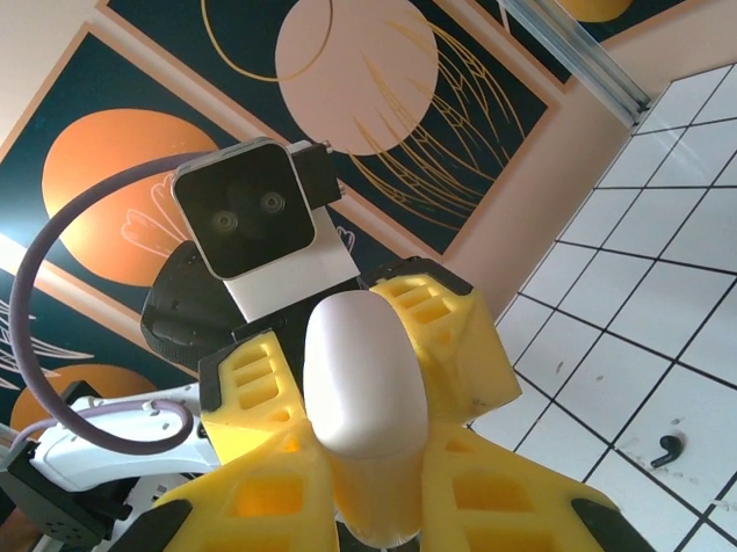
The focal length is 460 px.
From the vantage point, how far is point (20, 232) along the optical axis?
25.87 inches

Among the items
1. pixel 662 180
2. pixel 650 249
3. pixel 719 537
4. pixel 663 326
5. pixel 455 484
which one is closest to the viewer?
pixel 455 484

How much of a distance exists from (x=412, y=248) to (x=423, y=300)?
629 millimetres

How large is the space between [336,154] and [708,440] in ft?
1.905

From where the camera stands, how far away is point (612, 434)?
1.437 feet

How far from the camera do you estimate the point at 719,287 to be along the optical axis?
0.434 meters

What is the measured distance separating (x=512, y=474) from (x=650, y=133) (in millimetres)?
758

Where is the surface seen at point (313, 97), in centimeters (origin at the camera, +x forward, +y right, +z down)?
(70.2, -8.3, -27.2)

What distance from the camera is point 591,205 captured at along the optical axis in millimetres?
692

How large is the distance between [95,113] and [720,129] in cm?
82.4

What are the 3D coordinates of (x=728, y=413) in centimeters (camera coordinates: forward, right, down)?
(36.2, 28.8, 11.0)

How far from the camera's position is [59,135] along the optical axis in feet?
2.114

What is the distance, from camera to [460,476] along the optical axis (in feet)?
0.228

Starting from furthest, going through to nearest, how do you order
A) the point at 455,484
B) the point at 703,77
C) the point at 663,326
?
1. the point at 703,77
2. the point at 663,326
3. the point at 455,484

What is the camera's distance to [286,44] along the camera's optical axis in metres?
0.682

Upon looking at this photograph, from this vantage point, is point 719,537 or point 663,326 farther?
point 663,326

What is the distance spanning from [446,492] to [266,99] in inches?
27.93

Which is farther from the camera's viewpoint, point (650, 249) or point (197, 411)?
point (650, 249)

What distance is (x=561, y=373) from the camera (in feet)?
1.779

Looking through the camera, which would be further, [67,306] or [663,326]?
[67,306]

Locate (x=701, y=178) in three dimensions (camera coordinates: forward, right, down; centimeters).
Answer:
(53.4, 39.1, -11.5)

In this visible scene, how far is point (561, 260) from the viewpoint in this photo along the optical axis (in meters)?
0.676

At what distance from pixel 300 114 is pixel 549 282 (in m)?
0.451
